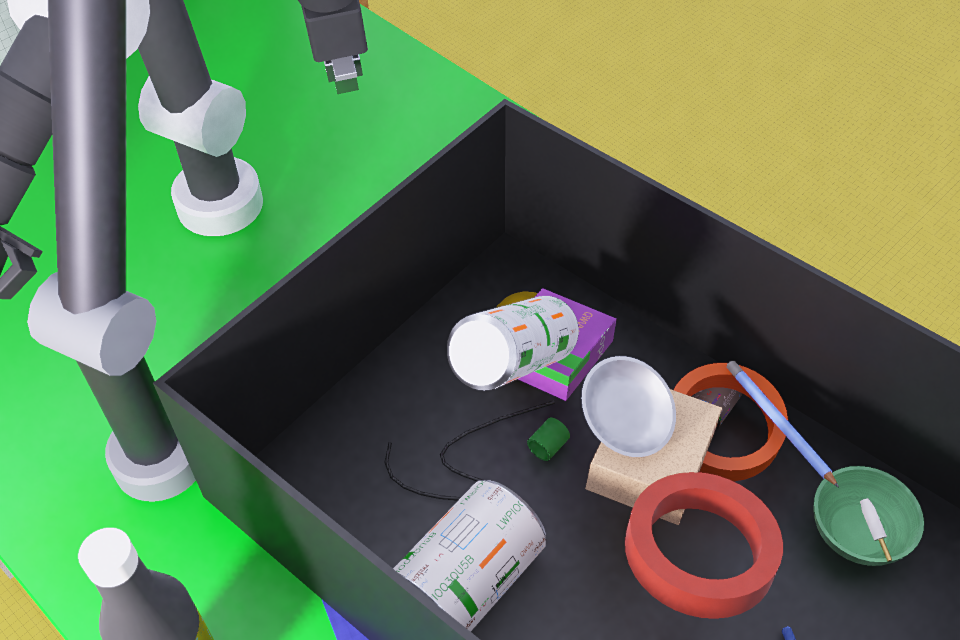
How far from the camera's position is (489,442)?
0.948m

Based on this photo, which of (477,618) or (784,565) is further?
(784,565)

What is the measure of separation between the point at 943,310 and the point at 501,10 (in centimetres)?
124.2

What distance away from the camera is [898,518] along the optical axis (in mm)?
883

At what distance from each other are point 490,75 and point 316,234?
1.469 metres

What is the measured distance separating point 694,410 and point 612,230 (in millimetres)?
197

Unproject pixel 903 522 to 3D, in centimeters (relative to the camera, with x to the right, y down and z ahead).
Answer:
(34.1, 16.3, 87.9)

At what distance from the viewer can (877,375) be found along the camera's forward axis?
0.867 m

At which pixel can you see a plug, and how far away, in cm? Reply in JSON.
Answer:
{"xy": [875, 526], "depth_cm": 84.3}

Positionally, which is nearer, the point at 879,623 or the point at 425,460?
the point at 879,623

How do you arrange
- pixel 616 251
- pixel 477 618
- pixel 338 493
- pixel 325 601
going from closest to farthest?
pixel 477 618, pixel 325 601, pixel 338 493, pixel 616 251

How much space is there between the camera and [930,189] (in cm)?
224.2

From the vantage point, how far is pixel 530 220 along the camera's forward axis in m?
1.056

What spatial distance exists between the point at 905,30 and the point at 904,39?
3.5 centimetres

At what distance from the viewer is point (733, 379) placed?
3.034 ft

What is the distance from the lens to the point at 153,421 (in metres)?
0.865

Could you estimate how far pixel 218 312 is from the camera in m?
1.045

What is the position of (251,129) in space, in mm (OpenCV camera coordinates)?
(-252, -210, 1204)
